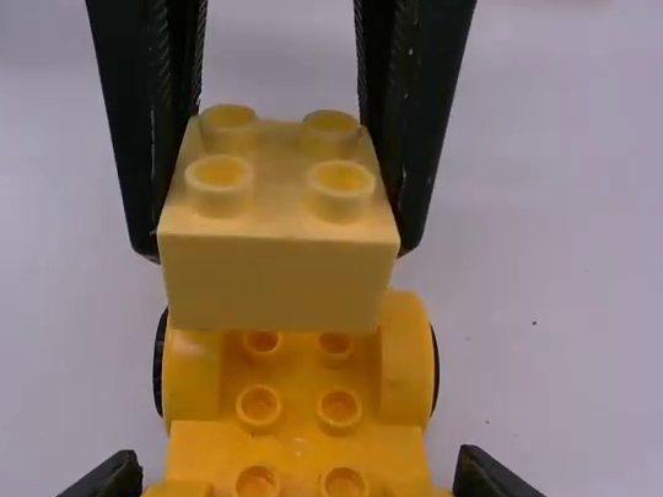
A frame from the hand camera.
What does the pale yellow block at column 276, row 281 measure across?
About 1.4 in
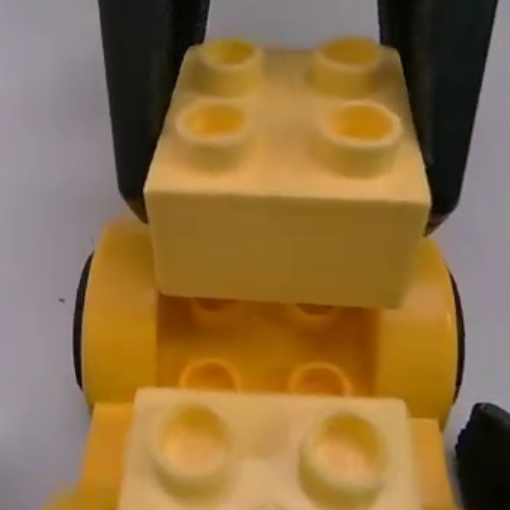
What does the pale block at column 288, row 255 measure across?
About 1.3 in
